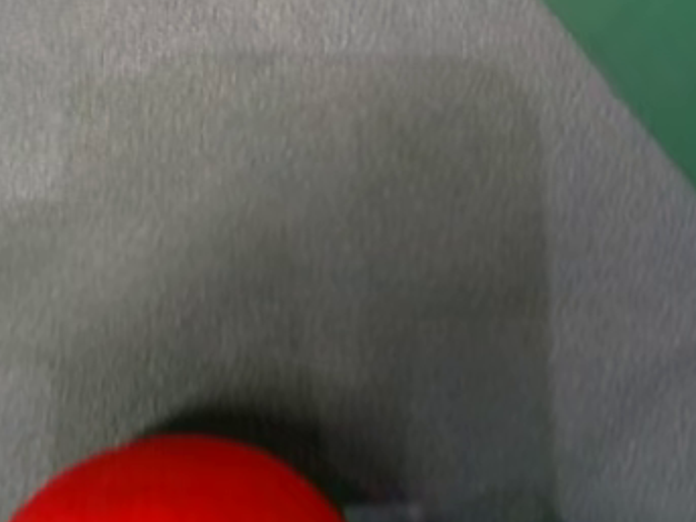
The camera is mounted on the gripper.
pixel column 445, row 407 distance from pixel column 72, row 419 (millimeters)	52
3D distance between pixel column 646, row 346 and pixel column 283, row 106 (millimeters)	65
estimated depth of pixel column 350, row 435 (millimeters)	102
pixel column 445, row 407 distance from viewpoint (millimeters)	104
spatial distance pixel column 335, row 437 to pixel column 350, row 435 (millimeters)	2
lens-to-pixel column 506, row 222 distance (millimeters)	106
